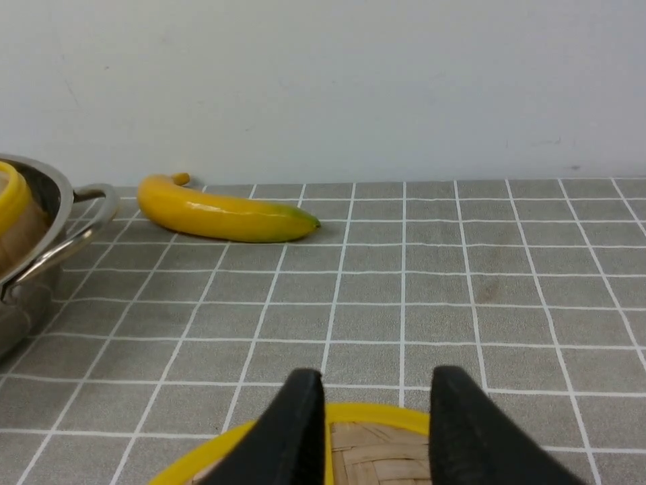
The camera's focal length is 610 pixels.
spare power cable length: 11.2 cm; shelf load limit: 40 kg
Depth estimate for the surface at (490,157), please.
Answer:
About 568 millimeters.
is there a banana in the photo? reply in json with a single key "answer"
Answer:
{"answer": "yes"}
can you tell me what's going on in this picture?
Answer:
a dark gripper is over a grey surface with a white grid, with a yellow-rimmed woven item between its fingers, a banana further back and a metal container holding another yellow-rimmed item at the left.
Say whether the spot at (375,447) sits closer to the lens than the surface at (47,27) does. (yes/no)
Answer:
Yes.
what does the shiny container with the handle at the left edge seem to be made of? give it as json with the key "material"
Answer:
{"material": "metal"}
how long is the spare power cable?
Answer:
11.2 cm
